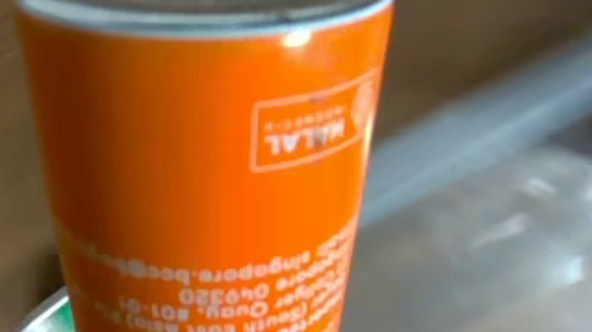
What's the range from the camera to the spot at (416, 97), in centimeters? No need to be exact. 31 cm
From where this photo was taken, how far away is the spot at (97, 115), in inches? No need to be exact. 2 in
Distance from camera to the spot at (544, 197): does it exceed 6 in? yes
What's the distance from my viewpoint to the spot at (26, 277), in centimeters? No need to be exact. 28 cm
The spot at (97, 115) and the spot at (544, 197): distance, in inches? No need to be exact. 13 in
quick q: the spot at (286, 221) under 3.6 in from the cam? yes
